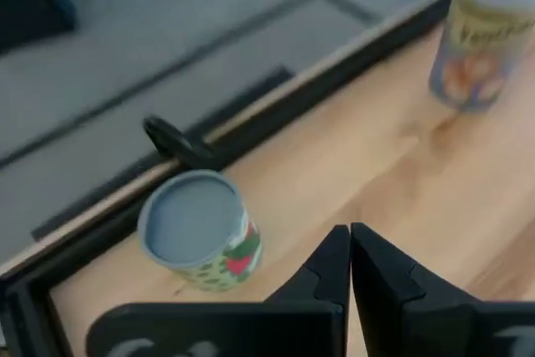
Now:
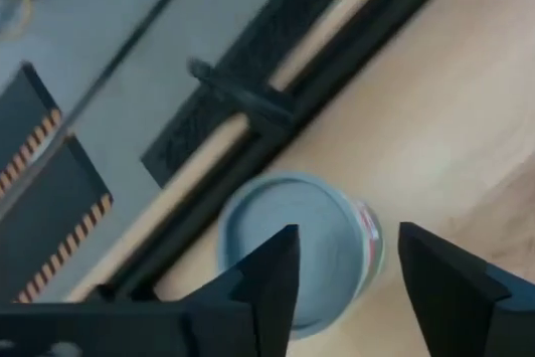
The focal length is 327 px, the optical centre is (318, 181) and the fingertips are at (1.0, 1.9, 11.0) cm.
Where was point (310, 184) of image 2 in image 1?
[221, 182]
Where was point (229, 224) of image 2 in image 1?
[153, 207]
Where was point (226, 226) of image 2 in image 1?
[150, 207]
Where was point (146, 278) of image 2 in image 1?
[41, 276]
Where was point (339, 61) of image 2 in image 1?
[251, 132]
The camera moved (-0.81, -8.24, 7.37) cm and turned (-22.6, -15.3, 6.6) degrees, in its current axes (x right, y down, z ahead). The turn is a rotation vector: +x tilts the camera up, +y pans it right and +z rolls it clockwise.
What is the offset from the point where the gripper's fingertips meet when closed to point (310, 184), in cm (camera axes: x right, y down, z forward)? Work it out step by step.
In image 1: (221, 182)
Lens distortion: small
Without the rotation = (221, 182) rotated by (22.6, 15.3, -6.6) degrees = (301, 55)
Shift in y = 55 − 184 = -129 px
Pixels from centre = 55 − 181 = -126 px
Depth = (focal length × move down − pixels from centre × move ahead) / shift = (327 × (-8.24) − (-126) × 7.37) / (-129) = (-2694.48 − (-928.62)) / (-129) = -1765.86 / (-129) = 13.7 cm
Right of the camera = (x − centre x) × depth / focal length = (310 − 318) × 13.7 / 327 = -0.3 cm
Down from the camera = (y − centre y) × depth / focal length = (184 − 181) × 13.7 / 327 = 0.1 cm
From the fingertips = (right, down, depth) − fingertips = (-0.3, 0.1, 13.7) − (1.0, 1.9, 11.0) = (-1.3, -1.8, 2.7) cm
Between the fingers? no
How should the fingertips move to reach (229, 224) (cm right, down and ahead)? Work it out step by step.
In image 1: (153, 207)
Lens distortion: small
Without the rotation = (153, 207) rotated by (22.6, 15.3, -6.6) degrees = (245, 91)
Shift in y = 91 − 224 = -133 px
Pixels from centre = 91 − 181 = -90 px
Depth = (focal length × move down − pixels from centre × move ahead) / shift = (327 × (-8.24) − (-90) × 7.37) / (-133) = (-2694.48 − (-663.3)) / (-133) = -2031.18 / (-133) = 15.3 cm
Right of the camera = (x − centre x) × depth / focal length = (229 − 318) × 15.3 / 327 = -4.2 cm
Down from the camera = (y − centre y) × depth / focal length = (224 − 181) × 15.3 / 327 = 2.0 cm
From the fingertips = (right, down, depth) − fingertips = (-4.2, 2.0, 15.3) − (1.0, 1.9, 11.0) = (-5.2, 0.1, 4.3) cm
Between the fingers? no
